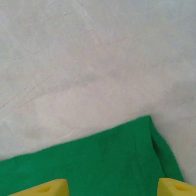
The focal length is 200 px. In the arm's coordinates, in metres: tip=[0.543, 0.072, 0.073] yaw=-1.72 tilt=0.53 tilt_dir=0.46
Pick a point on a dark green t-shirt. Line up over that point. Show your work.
Dark green t-shirt: at (102, 169)
Where the gripper would land: (134, 161)
Offset right in the image ≈ -0.026 m
Offset up in the image ≈ -0.009 m
Image right, in the arm's axes = (cos(yaw), sin(yaw)) = (cos(-1.72), sin(-1.72)) = (-0.149, -0.989)
Image up, in the arm's axes = (-sin(yaw), cos(yaw)) = (0.989, -0.149)
Move = offset right × image right + offset up × image up = -0.026 × (-0.149, -0.989) + (-0.009) × (0.989, -0.149) = (-0.005, 0.027) m
Goal = tip + move = (0.543, 0.072) + (-0.005, 0.027) = (0.538, 0.099) m
Distance to move = √((-0.005)² + 0.027²) = 0.027 m
Lined up before moving (within 0.02 m)? 0.027 ≥ 0.02, so no
